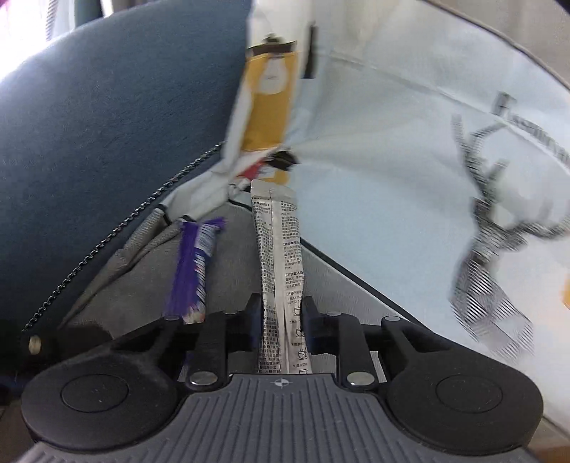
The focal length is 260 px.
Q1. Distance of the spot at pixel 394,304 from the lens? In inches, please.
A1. 7

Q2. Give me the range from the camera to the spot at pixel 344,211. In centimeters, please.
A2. 23

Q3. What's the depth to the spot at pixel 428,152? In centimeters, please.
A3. 21

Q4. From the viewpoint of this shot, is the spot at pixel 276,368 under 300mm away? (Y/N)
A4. Y

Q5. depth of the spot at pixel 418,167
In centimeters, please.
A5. 22

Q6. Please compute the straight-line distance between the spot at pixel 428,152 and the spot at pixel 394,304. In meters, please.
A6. 0.14

